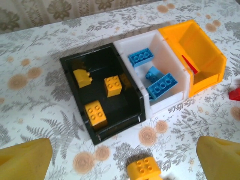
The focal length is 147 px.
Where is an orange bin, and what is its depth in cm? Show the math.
Pixel: (210, 71)
Opposite edges: (182, 22), (211, 85)
Span in the image = sqrt((211 - 182)**2 + (85 - 22)**2) = 69 px
Physical span ~ 17.9 cm
Distance = focal length * physical span / span in the image = 147 * 17.9 / 69 = 38.1 cm
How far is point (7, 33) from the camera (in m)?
0.387
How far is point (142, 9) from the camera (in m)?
0.497
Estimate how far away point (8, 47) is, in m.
0.371
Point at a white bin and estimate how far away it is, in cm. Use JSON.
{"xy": [169, 50], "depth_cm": 33.8}
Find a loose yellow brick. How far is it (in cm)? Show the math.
Pixel: (144, 169)
Opposite edges: (126, 168), (159, 168)
Span in the image = 159 - 126 = 33 px
Physical span ~ 6.4 cm
Distance = focal length * physical span / span in the image = 147 * 6.4 / 33 = 28.5 cm
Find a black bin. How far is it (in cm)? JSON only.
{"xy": [120, 128], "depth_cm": 29.6}
